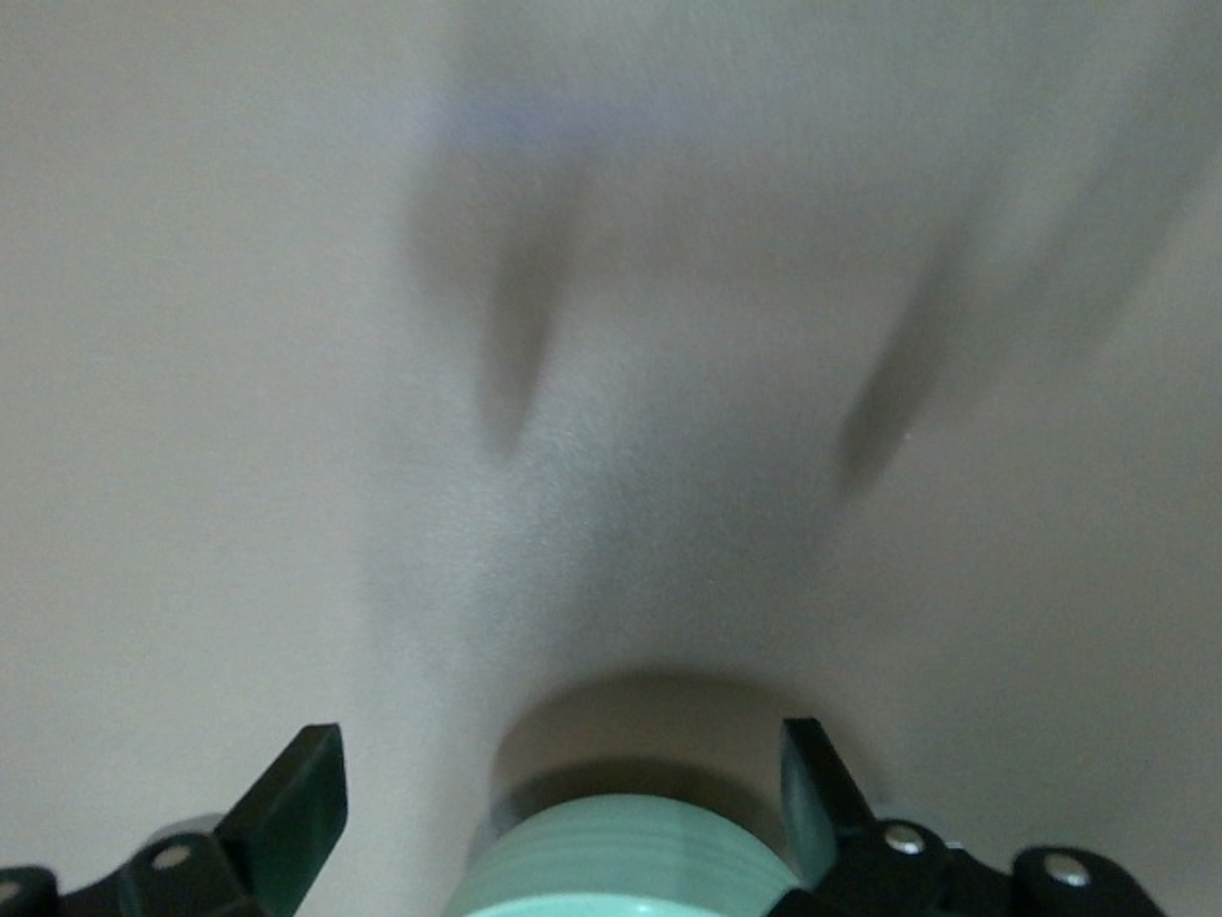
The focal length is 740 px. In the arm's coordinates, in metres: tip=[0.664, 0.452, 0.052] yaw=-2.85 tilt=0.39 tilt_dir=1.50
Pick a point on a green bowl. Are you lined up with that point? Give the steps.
Green bowl: at (600, 854)
Going straight down, the gripper lands at: (602, 585)
Offset right in the picture ≈ 0.003 m
Offset up in the picture ≈ -0.070 m
Picture right, in the arm's axes = (cos(yaw), sin(yaw)) = (cos(-2.85), sin(-2.85)) = (-0.958, -0.287)
Picture up, in the arm's axes = (-sin(yaw), cos(yaw)) = (0.287, -0.958)
Move = offset right × picture right + offset up × picture up = 0.003 × (-0.958, -0.287) + (-0.070) × (0.287, -0.958) = (-0.023, 0.066) m
New position = tip + move = (0.664, 0.452) + (-0.023, 0.066) = (0.641, 0.518) m
Length of the move = √((-0.023)² + 0.066²) = 0.070 m
Lined up (within 0.02 m)? 0.070 ≥ 0.02, so no
